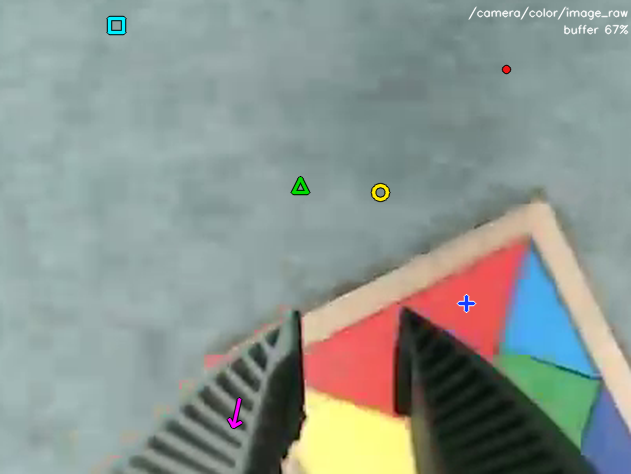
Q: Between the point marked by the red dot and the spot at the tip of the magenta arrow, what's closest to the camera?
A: The spot at the tip of the magenta arrow
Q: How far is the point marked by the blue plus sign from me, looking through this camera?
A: 22.4 centimeters
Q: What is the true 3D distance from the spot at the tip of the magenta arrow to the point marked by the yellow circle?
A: 14.6 centimeters
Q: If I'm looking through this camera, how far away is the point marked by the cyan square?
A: 24.1 centimeters
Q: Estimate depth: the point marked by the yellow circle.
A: 23.5 centimeters
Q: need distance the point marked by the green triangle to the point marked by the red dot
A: 7.9 centimeters
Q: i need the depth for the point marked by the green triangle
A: 23.6 centimeters
